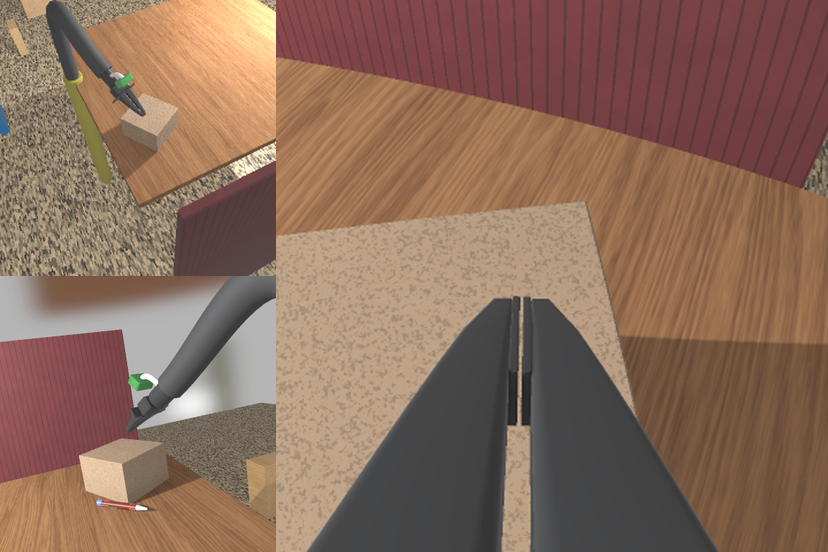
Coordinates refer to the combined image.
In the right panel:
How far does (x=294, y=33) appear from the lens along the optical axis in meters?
0.746

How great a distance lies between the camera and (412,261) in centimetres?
18.7

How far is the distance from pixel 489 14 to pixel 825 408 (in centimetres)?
55.9

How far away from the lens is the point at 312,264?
0.185 meters

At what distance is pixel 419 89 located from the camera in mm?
401

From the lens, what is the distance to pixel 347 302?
0.580 ft

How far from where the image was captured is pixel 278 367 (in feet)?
0.532

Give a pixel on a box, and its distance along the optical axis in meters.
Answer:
[333,382], 0.160 meters

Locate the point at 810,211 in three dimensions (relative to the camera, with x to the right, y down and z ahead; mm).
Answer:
(168, -40, 337)

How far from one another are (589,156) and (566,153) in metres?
0.015

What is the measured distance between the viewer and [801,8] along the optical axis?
1.540 feet

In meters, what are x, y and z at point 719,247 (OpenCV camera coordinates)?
(0.098, -0.016, 0.318)

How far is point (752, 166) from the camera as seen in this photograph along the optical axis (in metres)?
0.649
